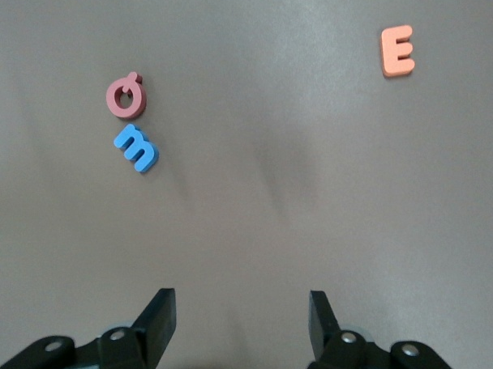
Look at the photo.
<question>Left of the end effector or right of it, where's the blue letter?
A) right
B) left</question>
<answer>B</answer>
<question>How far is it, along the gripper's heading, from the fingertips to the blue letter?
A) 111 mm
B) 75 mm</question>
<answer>A</answer>
